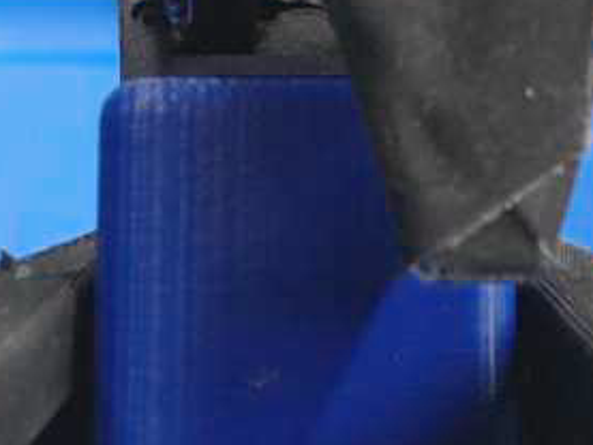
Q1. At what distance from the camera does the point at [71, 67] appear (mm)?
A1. roughly 610 mm

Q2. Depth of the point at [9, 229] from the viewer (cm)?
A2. roughly 54.5 cm

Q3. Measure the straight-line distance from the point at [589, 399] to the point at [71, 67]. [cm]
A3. roughly 51.9 cm

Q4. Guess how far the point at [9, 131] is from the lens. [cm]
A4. roughly 58.2 cm

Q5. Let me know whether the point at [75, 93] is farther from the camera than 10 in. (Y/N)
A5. Y

